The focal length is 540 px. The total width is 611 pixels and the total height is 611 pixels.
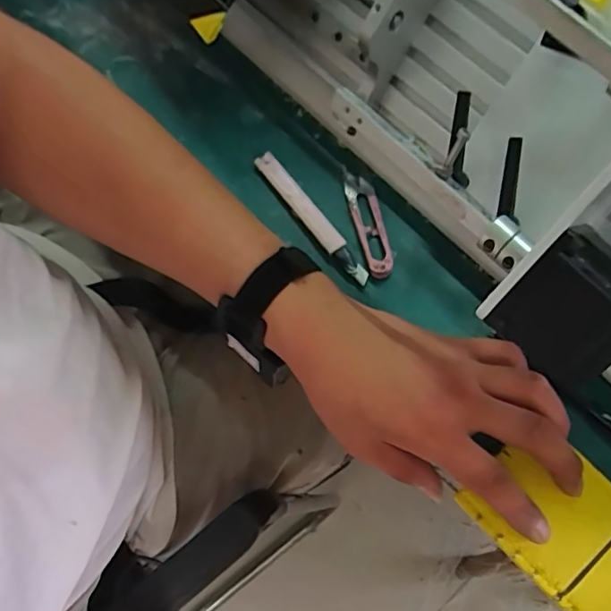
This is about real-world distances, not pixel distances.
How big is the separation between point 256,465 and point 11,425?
10.88 inches

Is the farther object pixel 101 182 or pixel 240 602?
pixel 240 602

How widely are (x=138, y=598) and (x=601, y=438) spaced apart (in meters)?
0.383

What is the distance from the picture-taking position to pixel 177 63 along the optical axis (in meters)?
0.507

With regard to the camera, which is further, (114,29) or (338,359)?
(114,29)

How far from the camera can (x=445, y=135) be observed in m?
0.388

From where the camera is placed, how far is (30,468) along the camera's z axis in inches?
11.34

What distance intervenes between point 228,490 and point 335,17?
1.330 feet

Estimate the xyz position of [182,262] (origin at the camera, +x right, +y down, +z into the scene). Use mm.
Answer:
(-77, -22, 352)

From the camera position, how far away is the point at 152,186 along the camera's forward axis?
0.352 metres

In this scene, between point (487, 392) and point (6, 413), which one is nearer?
point (6, 413)

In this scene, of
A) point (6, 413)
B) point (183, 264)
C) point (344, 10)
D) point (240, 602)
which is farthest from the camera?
point (240, 602)

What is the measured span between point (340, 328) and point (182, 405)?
0.833 feet

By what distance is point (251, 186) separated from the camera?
0.451 meters

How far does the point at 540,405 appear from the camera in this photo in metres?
0.308

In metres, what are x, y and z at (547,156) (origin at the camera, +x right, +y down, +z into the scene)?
(0.147, -0.086, 0.336)

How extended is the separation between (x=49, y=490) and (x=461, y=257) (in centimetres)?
32.1

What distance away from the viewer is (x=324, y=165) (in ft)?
1.500

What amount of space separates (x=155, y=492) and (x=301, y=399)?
6.39 inches

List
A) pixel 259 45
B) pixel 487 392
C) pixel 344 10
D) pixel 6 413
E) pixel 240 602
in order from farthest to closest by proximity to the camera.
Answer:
pixel 240 602 → pixel 259 45 → pixel 344 10 → pixel 487 392 → pixel 6 413

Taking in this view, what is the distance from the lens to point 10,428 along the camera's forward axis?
27.8 centimetres

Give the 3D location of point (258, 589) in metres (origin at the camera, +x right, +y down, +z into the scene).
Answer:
(-0.094, 0.579, 1.001)

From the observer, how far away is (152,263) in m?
0.371
